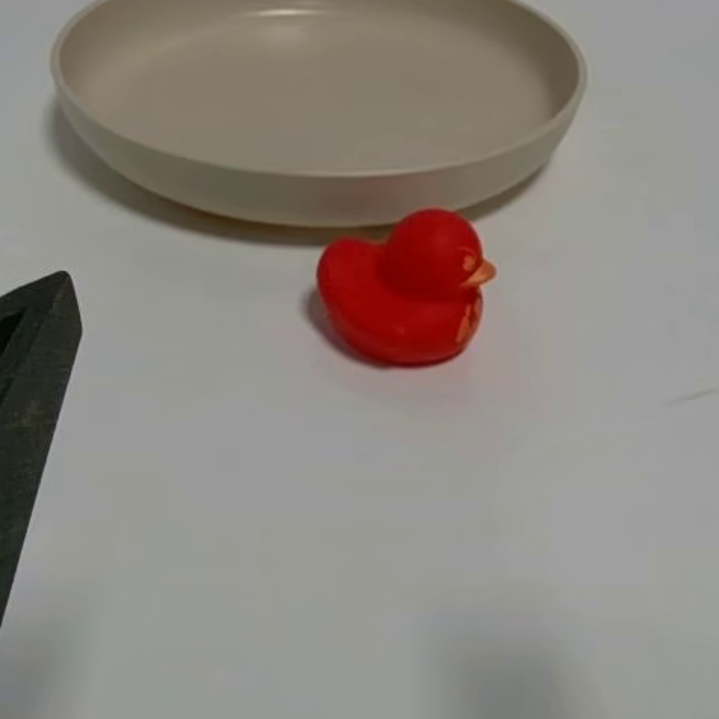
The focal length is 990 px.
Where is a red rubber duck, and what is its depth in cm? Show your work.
Pixel: (398, 288)
Edge pixels: (331, 321), (491, 264)
Apparent span = √((491 − 331)² + (321 − 264)²) = 170 px
True span ≈ 4.9 cm
Distance = focal length × true span ÷ apparent span = 990 × 4.9 ÷ 170 = 28.5 cm
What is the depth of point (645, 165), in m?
0.407
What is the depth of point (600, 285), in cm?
33.8
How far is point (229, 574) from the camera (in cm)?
23.4
